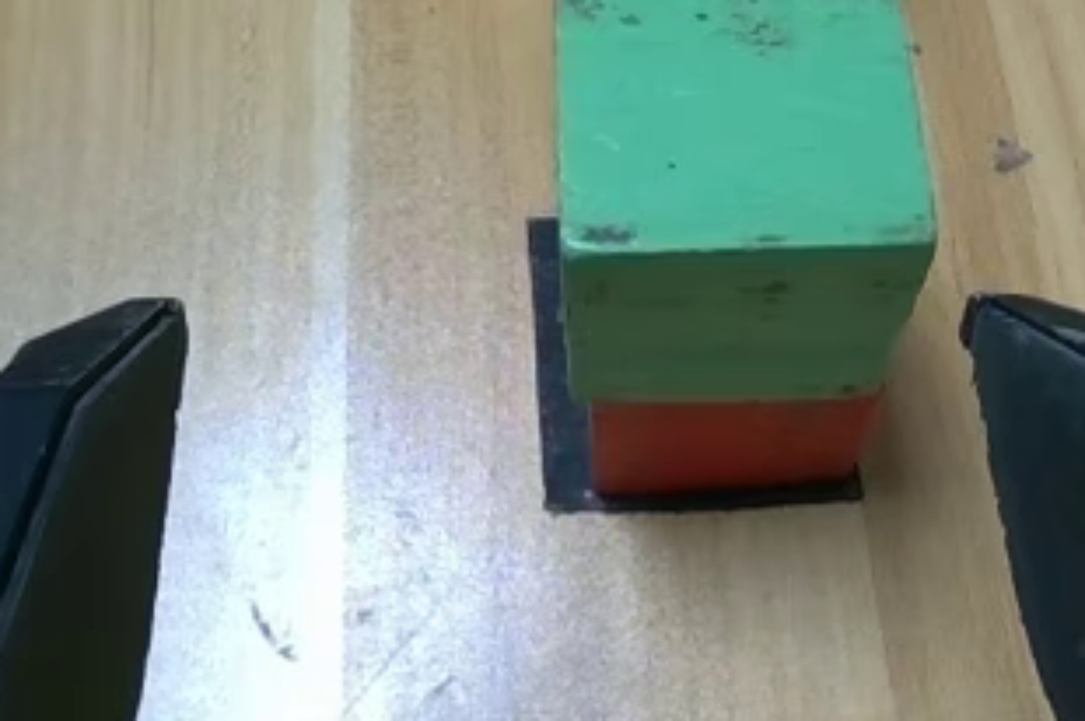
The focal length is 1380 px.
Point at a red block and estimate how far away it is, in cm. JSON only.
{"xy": [775, 442], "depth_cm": 19.8}
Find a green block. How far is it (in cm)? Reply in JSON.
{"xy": [743, 145], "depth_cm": 15.4}
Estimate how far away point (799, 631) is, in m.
0.202
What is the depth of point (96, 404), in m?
0.104
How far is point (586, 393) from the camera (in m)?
0.182
